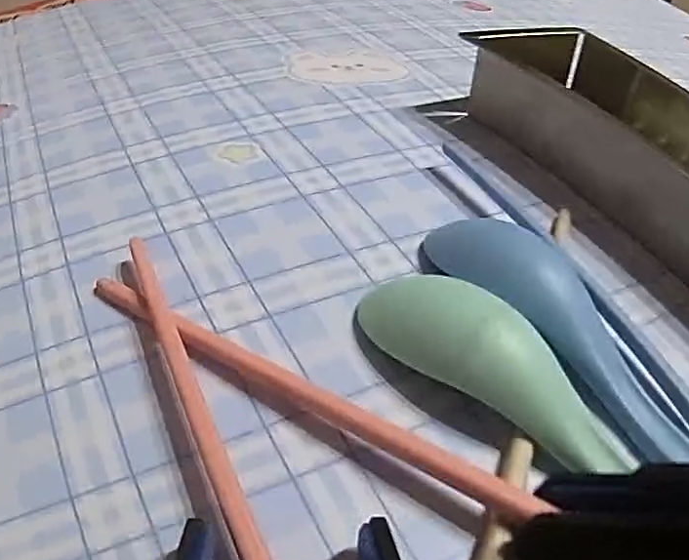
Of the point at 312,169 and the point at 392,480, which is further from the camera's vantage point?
the point at 312,169

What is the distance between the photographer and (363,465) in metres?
0.139

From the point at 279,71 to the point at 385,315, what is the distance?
7.36 inches

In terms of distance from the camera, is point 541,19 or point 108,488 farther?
point 541,19

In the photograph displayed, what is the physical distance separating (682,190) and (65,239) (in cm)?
21.8

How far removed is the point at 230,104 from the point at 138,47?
0.106 m

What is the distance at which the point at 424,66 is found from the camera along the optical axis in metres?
0.323

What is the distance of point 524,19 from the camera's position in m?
0.430

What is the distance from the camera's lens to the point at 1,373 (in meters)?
0.149

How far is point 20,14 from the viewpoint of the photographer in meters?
0.399

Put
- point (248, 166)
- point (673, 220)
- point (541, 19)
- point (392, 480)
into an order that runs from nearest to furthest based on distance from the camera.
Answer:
point (392, 480), point (673, 220), point (248, 166), point (541, 19)

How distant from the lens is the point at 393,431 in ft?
0.449

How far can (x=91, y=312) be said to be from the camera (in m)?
0.168

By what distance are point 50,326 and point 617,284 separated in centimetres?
18.9

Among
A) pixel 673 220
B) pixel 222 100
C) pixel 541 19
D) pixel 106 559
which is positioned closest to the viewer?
pixel 106 559

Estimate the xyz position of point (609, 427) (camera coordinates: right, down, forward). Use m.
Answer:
(0.075, 0.038, 0.153)

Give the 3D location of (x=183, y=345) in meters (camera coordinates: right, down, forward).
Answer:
(-0.044, 0.018, 0.161)

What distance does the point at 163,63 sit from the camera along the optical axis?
307mm

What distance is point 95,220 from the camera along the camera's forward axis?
0.201 meters

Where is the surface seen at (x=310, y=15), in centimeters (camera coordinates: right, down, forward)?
(-1.8, -17.9, 37.7)

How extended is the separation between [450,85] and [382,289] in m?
0.176

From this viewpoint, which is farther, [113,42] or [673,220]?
[113,42]

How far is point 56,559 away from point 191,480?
1.48 inches
